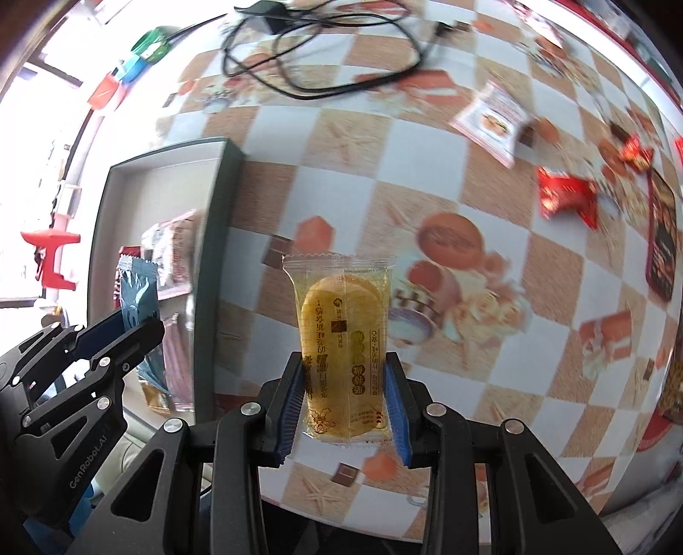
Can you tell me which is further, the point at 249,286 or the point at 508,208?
the point at 249,286

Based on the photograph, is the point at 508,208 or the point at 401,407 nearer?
the point at 401,407

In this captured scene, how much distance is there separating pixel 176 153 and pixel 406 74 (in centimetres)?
24.9

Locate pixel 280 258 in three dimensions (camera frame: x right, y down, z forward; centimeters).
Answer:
(-5.4, -2.8, 21.7)

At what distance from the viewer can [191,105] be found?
0.787 feet

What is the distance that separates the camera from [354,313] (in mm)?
107

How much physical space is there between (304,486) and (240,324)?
0.595 feet

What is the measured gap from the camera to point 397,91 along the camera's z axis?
0.192 metres

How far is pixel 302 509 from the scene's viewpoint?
21.7cm

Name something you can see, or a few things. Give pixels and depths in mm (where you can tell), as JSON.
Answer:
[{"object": "long dark red packet", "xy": [662, 239]}, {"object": "tray", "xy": [171, 162], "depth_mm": 233}, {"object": "white-and-pink packet", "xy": [491, 120], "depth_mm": 163}, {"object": "red wrapper", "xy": [564, 197]}, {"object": "blue packet", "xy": [139, 295], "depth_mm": 131}]

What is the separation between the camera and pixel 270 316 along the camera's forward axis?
22.0 centimetres

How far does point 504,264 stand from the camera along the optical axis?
18.0 cm

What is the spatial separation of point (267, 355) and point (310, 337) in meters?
0.131

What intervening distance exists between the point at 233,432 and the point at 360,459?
0.187 metres

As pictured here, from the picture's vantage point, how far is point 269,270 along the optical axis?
8.62 inches

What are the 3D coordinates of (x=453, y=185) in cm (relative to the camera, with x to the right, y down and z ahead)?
(8.7, -8.5, 18.6)

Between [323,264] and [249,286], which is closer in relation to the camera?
[323,264]

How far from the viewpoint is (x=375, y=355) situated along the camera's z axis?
0.110 meters
